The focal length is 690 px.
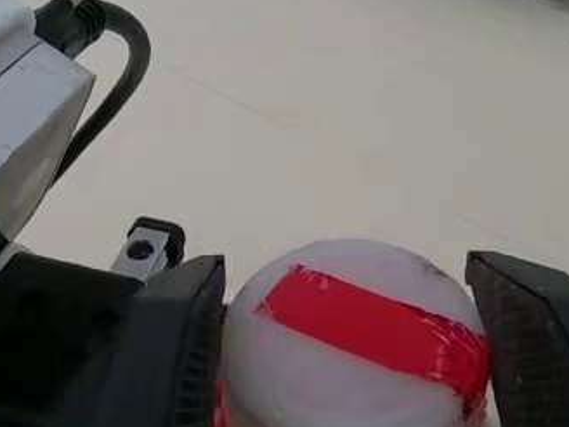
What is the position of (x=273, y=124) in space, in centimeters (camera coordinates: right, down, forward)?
(-0.7, -5.6, 43.0)

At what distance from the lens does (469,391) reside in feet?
0.278

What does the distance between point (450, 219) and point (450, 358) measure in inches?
11.28

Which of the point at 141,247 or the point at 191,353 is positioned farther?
the point at 141,247

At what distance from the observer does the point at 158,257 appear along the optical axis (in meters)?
0.153

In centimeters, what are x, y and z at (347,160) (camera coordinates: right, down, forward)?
(3.7, -3.1, 40.2)

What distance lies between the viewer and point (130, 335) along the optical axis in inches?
2.90

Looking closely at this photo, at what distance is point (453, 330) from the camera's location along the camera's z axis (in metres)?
0.088

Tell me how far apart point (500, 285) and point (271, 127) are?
0.346 meters

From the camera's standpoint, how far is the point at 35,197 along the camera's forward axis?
12.2 centimetres

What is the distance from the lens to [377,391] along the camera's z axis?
0.277 ft

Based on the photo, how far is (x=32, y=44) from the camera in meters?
0.100

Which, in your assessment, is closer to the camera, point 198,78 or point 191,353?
point 191,353

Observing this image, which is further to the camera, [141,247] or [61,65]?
[141,247]

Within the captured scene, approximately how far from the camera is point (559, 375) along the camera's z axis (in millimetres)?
70

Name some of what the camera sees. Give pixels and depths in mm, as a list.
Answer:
- red-and-white cap (354, 389): 85 mm

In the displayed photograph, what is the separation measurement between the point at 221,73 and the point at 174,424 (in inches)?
16.89

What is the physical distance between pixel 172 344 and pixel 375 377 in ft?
0.091
